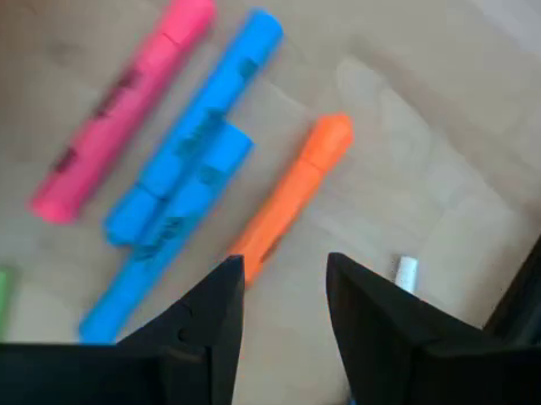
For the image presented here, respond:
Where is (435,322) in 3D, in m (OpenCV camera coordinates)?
(0.029, 0.021, 0.066)

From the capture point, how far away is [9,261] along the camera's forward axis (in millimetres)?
164

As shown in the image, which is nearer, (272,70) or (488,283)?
(272,70)

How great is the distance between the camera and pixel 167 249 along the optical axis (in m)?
0.167

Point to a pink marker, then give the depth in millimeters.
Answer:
[122, 102], 159 millimeters

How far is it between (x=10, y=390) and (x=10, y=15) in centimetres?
18.1

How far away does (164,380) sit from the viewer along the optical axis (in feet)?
0.123

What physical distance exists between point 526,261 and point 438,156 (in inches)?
3.49

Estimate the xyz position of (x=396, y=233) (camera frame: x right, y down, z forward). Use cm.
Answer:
(7.1, 1.8, 21.4)

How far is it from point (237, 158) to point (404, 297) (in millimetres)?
111

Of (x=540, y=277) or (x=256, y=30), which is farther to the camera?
(x=540, y=277)

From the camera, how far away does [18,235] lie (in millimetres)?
164

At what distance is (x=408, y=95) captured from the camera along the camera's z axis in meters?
0.203

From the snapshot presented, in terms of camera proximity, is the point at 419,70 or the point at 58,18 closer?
the point at 58,18

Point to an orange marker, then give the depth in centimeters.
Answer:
(293,193), 18.0 centimeters

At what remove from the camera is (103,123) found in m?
0.158

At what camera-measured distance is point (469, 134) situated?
0.217 m

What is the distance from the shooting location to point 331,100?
193 millimetres

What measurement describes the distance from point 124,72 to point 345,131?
0.353 ft
